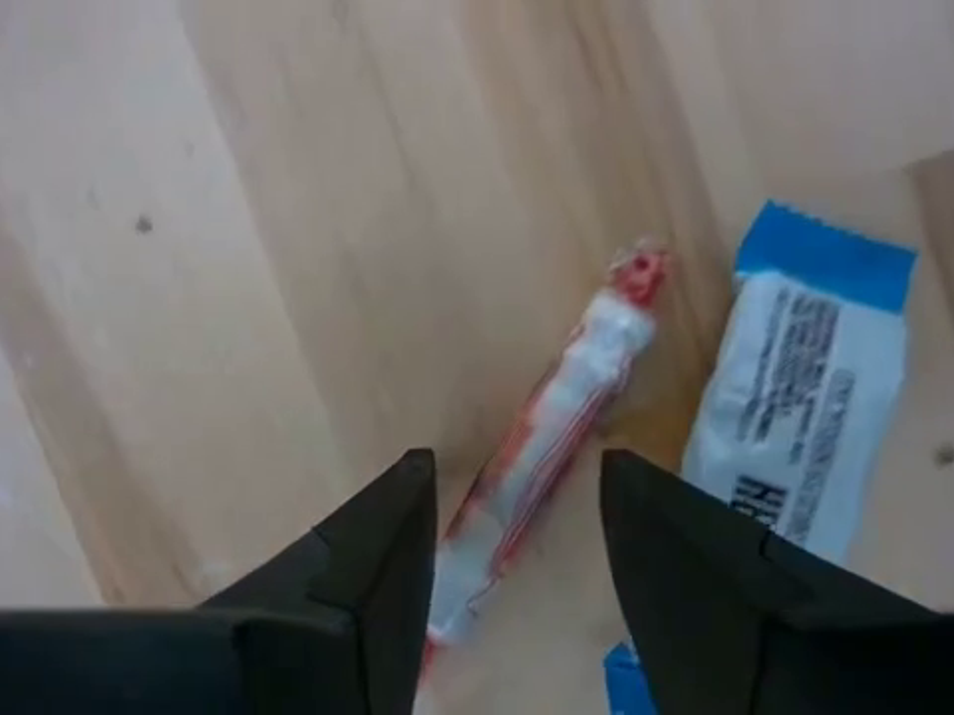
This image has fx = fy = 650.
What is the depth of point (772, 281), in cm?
10.9
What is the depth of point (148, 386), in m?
0.106
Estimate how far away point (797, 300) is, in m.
0.109
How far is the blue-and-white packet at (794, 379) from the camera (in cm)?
11.7
